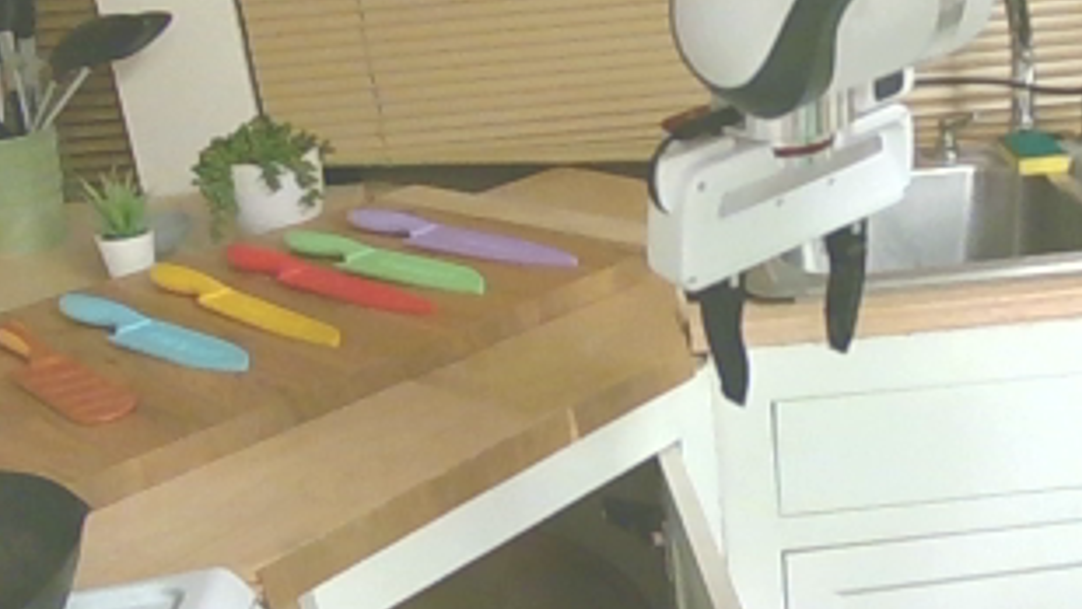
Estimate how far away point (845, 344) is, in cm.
93.5
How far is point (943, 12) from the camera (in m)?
0.697
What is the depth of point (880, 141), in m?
0.880
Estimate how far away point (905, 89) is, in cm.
85.2
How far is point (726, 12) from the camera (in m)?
0.647
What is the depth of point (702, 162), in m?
0.787
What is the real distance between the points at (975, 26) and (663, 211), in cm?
20.3
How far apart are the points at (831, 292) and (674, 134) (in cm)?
19.2
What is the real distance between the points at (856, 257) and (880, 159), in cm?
6.8
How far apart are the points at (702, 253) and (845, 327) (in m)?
0.157
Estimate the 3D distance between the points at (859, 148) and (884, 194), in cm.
4.1
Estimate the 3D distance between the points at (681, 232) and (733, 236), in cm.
4.1
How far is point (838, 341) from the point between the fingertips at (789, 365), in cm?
4.0
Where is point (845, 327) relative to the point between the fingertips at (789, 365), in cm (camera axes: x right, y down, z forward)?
3.8, -2.6, 0.7
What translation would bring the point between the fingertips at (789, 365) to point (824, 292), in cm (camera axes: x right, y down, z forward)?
2.4, -4.9, 0.9
